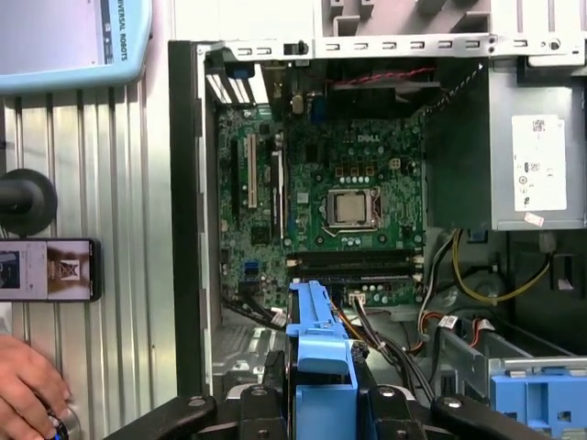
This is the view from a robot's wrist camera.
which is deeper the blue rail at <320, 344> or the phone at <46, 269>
the phone
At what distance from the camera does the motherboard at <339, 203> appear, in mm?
about 432 mm
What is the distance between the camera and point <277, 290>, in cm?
about 43.6 cm
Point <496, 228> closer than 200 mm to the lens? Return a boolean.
false
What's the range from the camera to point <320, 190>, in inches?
about 17.2 in
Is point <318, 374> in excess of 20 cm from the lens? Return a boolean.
false
